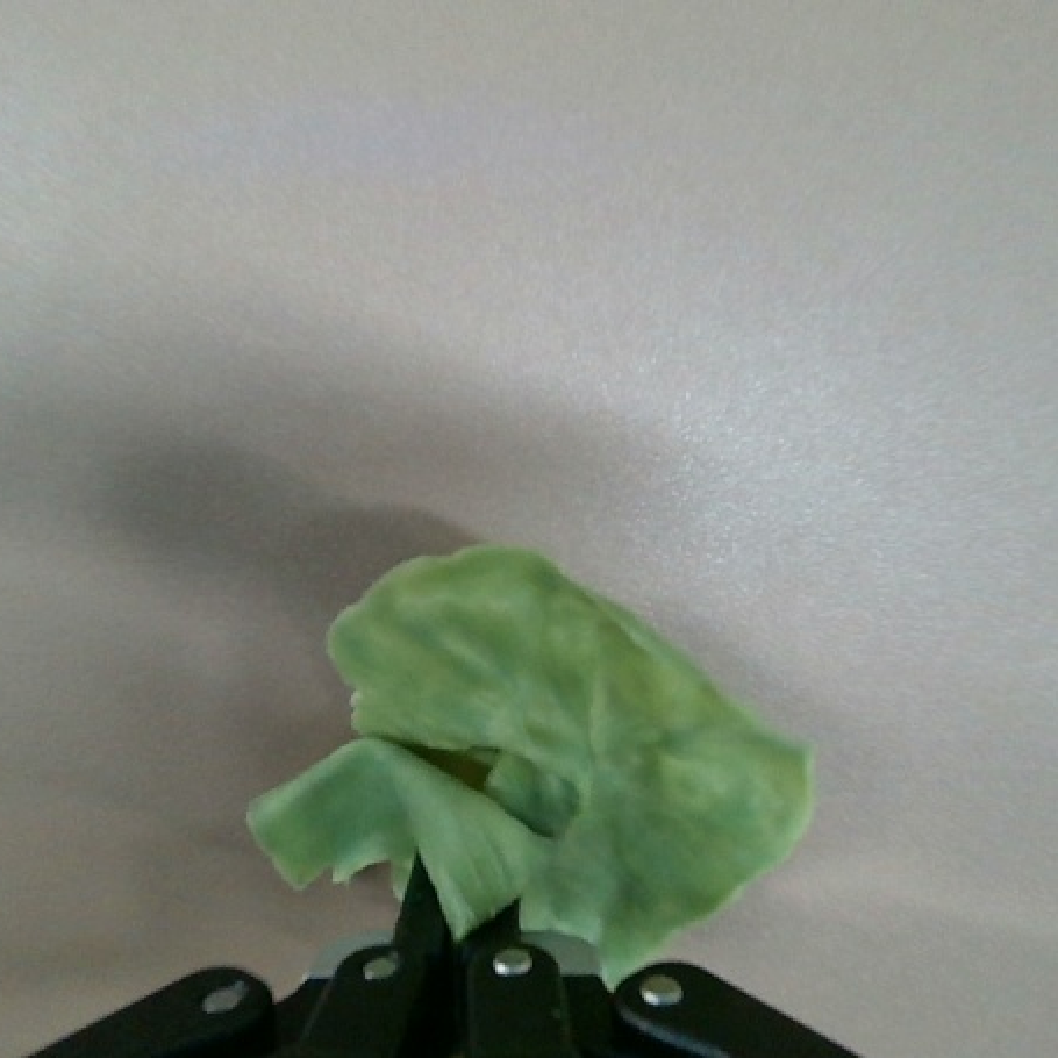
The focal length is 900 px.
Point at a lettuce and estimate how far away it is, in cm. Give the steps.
Location: (566, 773)
Opposite edges: (353, 692), (759, 873)
Span in the image = √((759 - 353)² + (873 - 692)²) = 445 px
Actual span ≈ 7.4 cm
Distance from the camera = focal length × actual span / span in the image = 900 × 7.4 / 445 = 15.0 cm
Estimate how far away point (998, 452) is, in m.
0.17
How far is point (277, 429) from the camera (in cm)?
16.7
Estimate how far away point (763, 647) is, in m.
0.17
